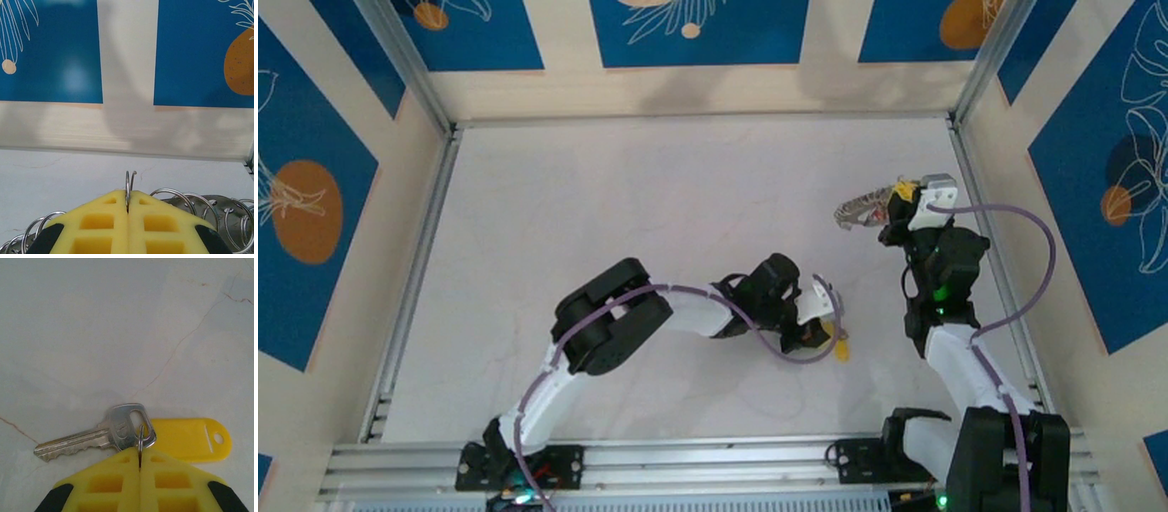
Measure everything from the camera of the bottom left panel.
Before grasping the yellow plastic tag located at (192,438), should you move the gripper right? Yes.
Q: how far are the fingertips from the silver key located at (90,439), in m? 0.024
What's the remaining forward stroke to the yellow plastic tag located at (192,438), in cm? 1.5
